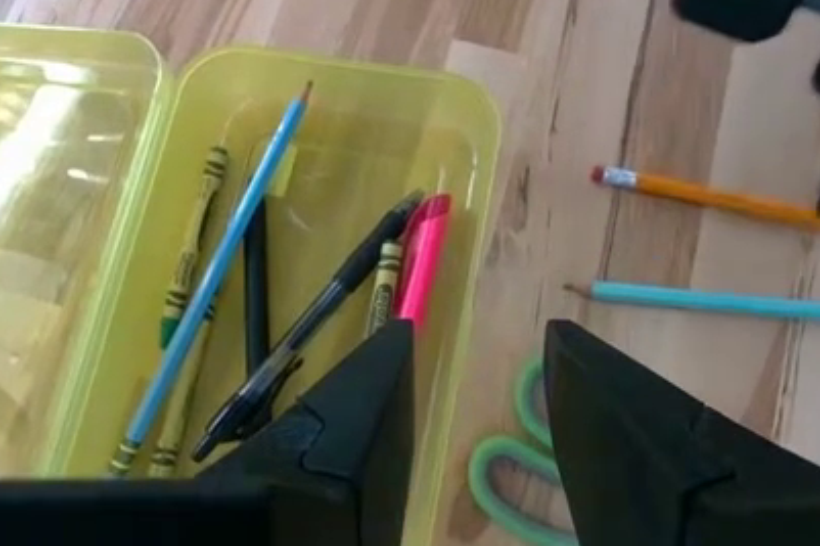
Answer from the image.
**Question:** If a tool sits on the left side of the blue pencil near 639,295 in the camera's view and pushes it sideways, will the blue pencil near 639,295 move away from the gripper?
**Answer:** yes

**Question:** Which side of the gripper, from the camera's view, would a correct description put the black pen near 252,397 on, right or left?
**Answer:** left

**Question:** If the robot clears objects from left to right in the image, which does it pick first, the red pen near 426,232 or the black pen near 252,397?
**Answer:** the black pen

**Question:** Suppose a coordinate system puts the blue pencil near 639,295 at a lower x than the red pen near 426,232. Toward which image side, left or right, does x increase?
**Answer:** left

